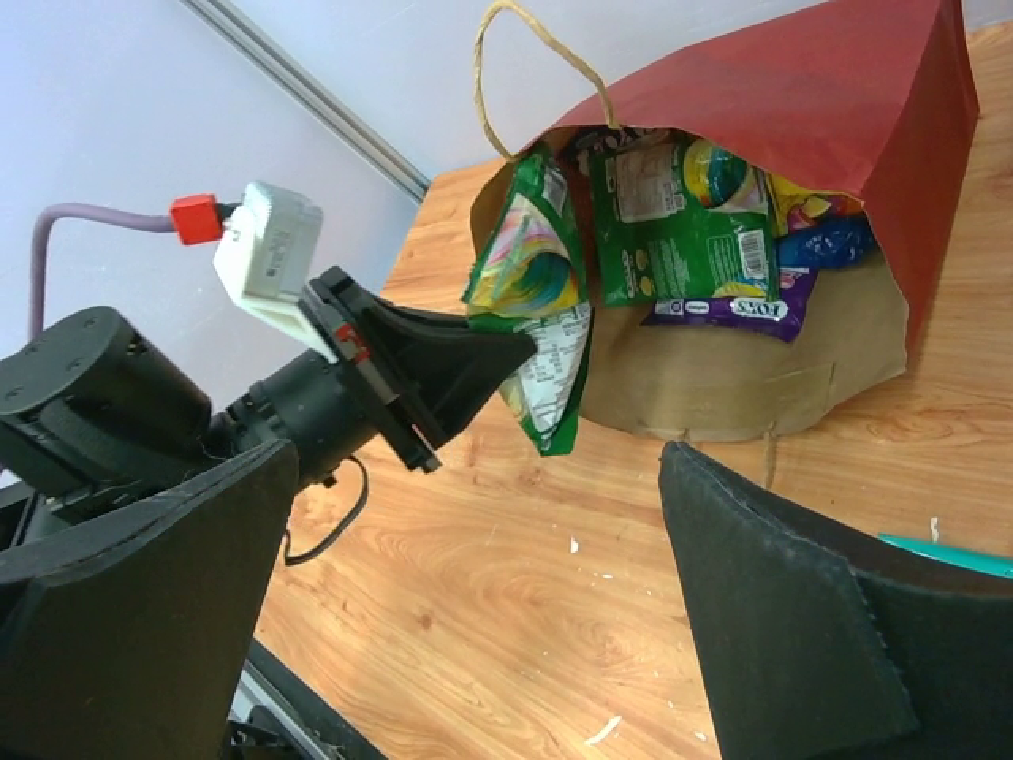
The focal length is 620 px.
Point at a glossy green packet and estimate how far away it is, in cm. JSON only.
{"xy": [526, 284], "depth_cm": 32.3}
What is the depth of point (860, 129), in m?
0.301
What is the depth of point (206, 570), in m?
0.105
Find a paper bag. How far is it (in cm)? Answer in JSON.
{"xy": [846, 95], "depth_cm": 32.5}
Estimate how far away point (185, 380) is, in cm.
26.7
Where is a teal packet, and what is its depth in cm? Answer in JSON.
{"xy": [681, 205], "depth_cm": 48.3}
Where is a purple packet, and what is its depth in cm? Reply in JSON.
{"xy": [779, 317], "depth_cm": 46.7}
